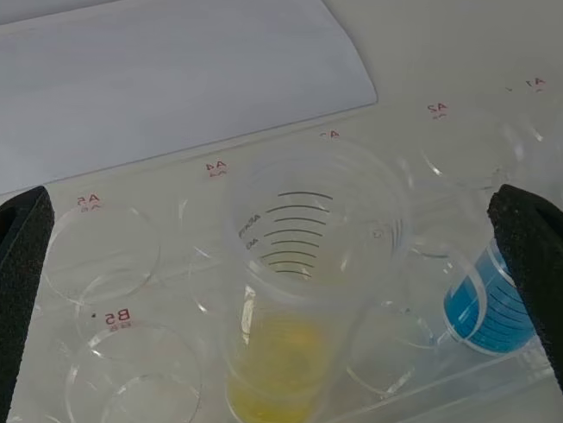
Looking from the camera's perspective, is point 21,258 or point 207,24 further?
point 207,24

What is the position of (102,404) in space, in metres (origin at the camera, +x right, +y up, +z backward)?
(-0.062, -0.066, -0.185)

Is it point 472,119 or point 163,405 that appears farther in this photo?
point 472,119

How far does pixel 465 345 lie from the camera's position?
0.214 m

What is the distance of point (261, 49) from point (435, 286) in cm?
15.2

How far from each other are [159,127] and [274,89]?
0.061m

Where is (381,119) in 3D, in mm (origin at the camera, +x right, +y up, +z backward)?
(48, 45, -278)

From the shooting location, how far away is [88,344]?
19.7cm

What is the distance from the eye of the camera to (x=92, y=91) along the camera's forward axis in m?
0.267

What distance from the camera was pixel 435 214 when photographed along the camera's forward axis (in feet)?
0.816

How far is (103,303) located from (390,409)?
0.112 metres

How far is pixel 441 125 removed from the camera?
0.917ft

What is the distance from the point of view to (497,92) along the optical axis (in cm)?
29.7

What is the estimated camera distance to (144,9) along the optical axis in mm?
305

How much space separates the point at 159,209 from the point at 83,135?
0.181 feet

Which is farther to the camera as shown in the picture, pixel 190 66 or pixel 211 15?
pixel 211 15

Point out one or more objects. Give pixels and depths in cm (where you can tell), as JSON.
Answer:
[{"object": "white sheet", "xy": [28, 104], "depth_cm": 25.9}, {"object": "clear tube rack", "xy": [386, 412]}, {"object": "blue-liquid tube", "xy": [491, 316], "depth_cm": 16.1}]

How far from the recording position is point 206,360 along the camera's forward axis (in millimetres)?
196
